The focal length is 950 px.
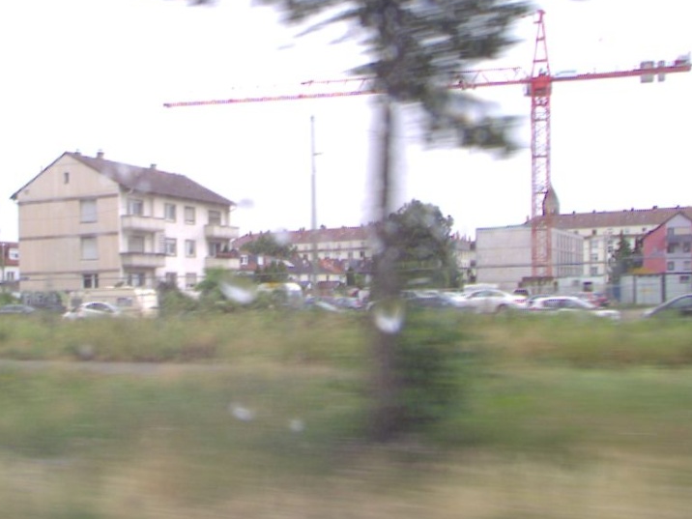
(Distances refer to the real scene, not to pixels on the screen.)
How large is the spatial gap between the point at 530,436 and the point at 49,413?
5109 mm

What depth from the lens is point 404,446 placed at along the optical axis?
327 inches

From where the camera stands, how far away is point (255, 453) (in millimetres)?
8649

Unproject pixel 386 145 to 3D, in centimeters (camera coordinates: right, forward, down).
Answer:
(32, 863, -96)

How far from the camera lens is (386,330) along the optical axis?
8595mm

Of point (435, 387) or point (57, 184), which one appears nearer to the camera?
point (435, 387)

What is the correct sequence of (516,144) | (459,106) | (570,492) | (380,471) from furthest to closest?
(516,144), (459,106), (380,471), (570,492)

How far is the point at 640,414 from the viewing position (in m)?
9.71

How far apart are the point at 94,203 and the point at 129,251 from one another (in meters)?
4.55

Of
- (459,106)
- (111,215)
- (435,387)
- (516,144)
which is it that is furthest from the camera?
(111,215)

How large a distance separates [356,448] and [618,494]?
2696 millimetres

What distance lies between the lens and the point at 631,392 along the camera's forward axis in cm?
1080

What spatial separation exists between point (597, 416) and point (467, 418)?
202 cm

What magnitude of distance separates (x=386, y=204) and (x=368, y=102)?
2.92ft

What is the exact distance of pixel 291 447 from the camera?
28.5ft

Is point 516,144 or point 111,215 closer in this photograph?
point 516,144

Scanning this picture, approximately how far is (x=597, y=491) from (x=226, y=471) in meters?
2.76

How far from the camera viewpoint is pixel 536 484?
6.87 meters

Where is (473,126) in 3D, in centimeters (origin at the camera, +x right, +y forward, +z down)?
(133, 1067, -137)

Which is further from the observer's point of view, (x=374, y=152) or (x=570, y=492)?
(x=374, y=152)

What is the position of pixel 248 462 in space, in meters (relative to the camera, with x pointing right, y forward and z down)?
(-0.80, 7.71, 1.61)

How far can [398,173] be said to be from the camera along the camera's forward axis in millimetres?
8622

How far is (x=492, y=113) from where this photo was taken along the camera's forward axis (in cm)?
1100
